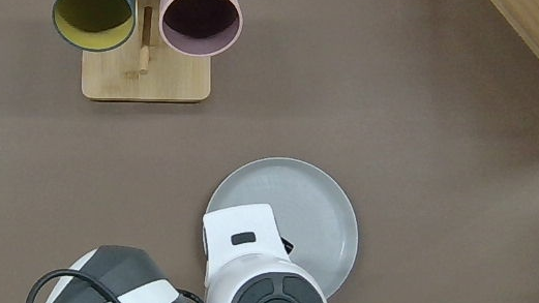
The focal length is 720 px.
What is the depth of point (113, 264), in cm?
53.3
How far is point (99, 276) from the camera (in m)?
0.52
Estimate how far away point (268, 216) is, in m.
0.65
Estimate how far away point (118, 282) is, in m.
0.53
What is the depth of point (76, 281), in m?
0.53
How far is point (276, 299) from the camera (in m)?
0.49
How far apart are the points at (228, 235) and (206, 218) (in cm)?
2.5
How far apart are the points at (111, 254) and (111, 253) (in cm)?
0.1
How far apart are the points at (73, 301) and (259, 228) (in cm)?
20.0
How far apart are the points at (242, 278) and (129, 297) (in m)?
0.09
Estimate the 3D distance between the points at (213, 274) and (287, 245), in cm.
13.6
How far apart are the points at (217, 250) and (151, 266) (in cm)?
9.9
